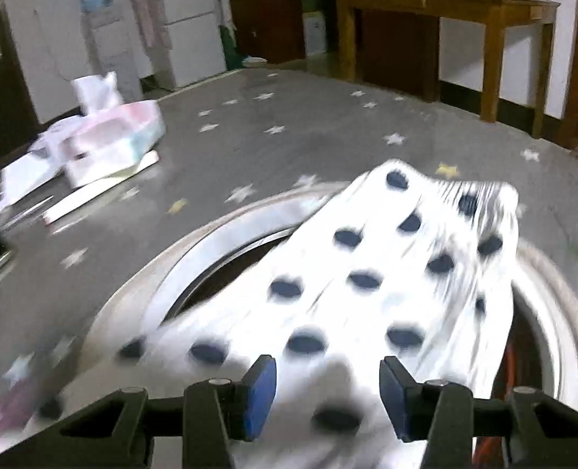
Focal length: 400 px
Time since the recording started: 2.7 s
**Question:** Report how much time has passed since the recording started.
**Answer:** 2.7 seconds have passed since the recording started.

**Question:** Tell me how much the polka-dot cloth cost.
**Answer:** Can't tell from the photo.

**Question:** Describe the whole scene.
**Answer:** A white cloth with dark polka dots lies across a dark surface scattered with star shapes, with two dark gripper fingers at the bottom edge. A pastel box with tissue sticking out sits at the left. Wooden furniture legs and pale panels are visible in the background.

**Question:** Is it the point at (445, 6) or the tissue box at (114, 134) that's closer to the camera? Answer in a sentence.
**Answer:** The tissue box is closer to the camera.

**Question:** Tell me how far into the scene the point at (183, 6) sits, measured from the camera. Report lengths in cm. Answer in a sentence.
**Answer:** I'd say 275.4cm.

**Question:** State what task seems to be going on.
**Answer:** The gripper seems to be handling or about to handle a polka-dot cloth.

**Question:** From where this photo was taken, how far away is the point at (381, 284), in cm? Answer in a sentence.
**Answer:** Its depth is about 23.4cm.

